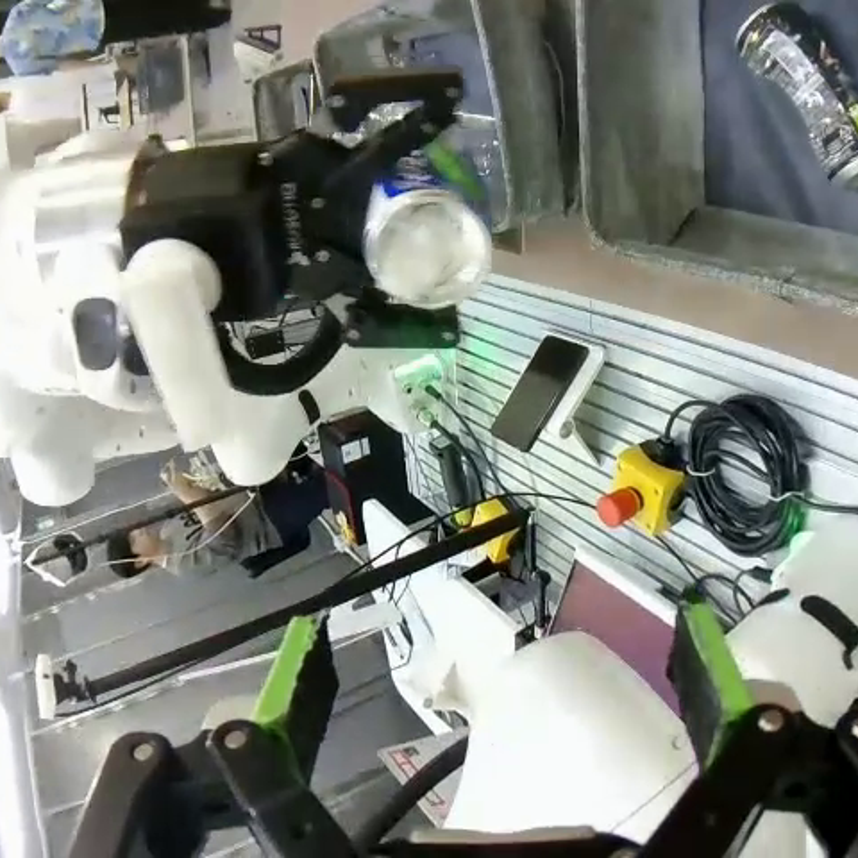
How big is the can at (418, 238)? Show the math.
True span ≈ 6.0 cm
Opposite edges: (373, 189), (469, 295)
Apparent span = √((469 - 373)² + (295 - 189)²) = 143 px
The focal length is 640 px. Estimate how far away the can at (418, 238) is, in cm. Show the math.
Distance = focal length · true span / apparent span = 640 · 6.0 / 143 = 26.9 cm
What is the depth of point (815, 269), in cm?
35.9
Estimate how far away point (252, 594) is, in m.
3.935
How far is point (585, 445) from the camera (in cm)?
80.2
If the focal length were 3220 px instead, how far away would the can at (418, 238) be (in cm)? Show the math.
Distance = focal length · true span / apparent span = 3220 · 6.0 / 143 = 135.1 cm
